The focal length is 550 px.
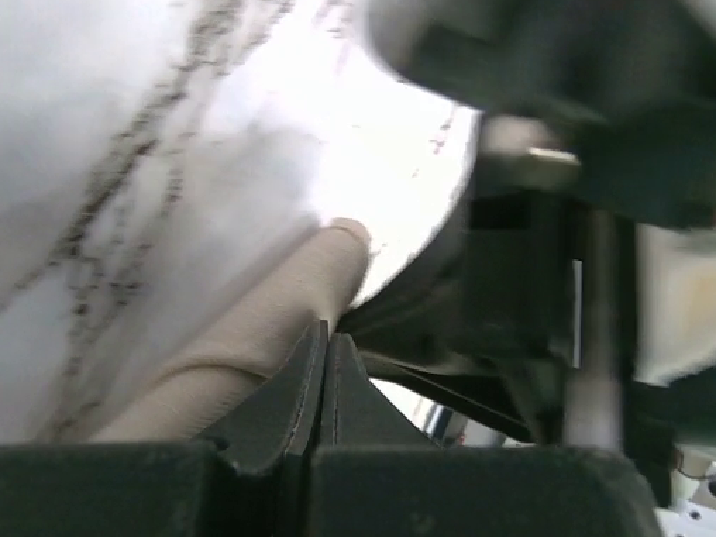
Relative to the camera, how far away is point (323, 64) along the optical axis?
0.562 feet

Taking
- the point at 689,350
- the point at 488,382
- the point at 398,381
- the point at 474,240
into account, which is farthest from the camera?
the point at 398,381

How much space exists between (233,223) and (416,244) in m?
0.158

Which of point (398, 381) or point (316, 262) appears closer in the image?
point (316, 262)

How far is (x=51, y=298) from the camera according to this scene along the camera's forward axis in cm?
10.2

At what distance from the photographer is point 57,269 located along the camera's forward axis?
0.102 metres

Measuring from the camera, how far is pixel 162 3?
0.111 m

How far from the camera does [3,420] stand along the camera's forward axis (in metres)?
0.099

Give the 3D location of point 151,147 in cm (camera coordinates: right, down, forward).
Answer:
(-4.4, -2.6, 11.6)

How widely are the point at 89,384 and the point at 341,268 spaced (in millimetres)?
77

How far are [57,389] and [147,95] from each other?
0.062m

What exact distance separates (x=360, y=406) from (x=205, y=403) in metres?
0.045

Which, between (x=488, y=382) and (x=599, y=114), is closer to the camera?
(x=599, y=114)

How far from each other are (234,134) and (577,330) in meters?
0.095

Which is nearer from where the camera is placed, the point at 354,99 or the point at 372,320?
the point at 372,320

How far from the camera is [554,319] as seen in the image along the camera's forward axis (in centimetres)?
8.3

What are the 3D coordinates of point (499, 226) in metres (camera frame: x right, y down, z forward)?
(0.024, -0.007, 0.095)

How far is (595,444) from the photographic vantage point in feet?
0.265

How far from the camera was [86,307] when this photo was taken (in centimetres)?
11.0

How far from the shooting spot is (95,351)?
11.5cm

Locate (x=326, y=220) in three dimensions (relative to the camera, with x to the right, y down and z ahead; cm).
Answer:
(-1.1, -1.7, 19.5)

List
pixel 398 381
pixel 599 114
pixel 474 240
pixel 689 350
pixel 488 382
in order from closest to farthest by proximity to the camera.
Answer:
pixel 599 114, pixel 689 350, pixel 474 240, pixel 488 382, pixel 398 381
